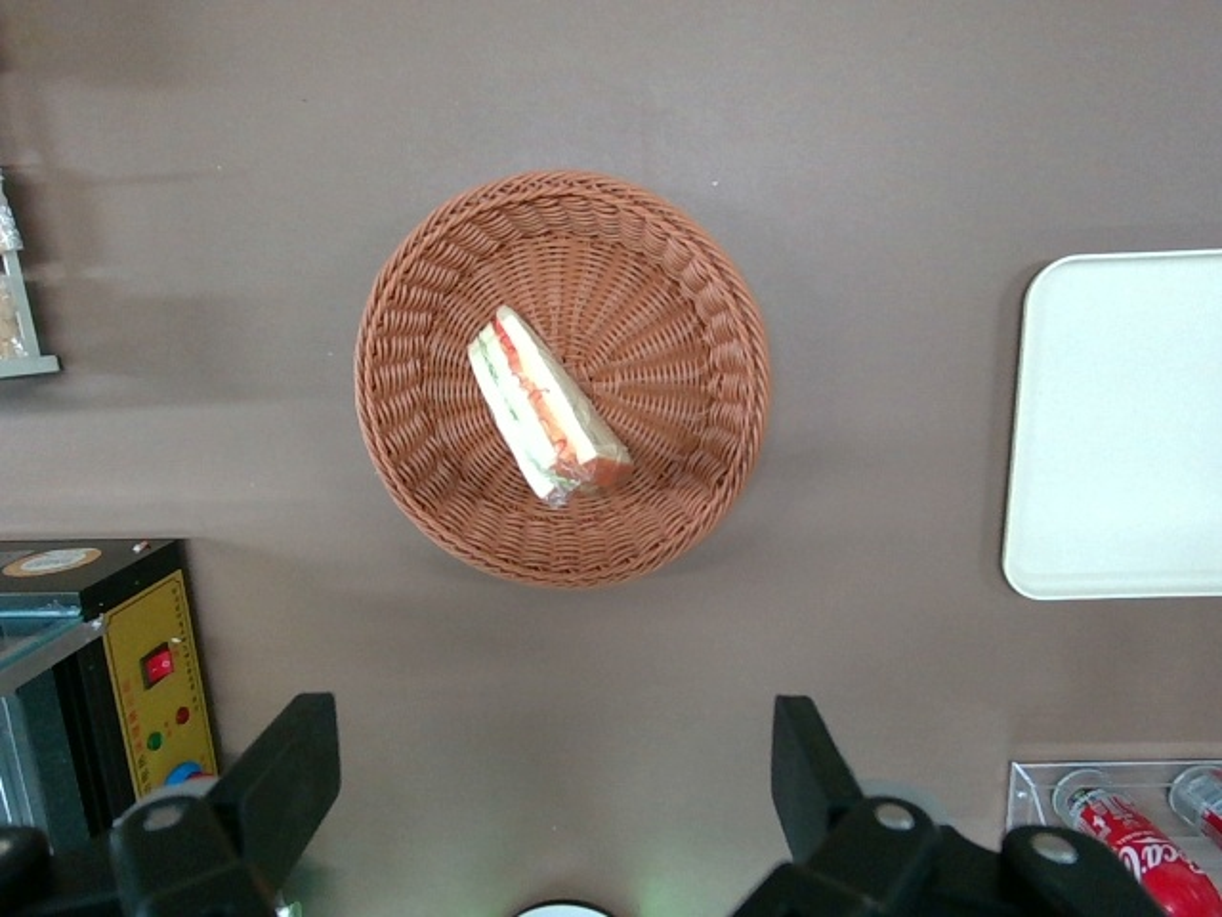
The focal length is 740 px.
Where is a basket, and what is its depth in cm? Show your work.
Pixel: (671, 287)
Edges: (562, 172), (562, 587)
Apparent span = 587 − 172 = 415 px
True span ≈ 29.1 cm
Distance = focal length × true span ÷ apparent span = 740 × 29.1 ÷ 415 = 51.9 cm
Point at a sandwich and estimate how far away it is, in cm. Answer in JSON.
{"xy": [543, 404], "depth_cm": 48.3}
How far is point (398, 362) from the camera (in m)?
0.545
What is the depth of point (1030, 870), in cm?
9.1
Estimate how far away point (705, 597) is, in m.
0.610
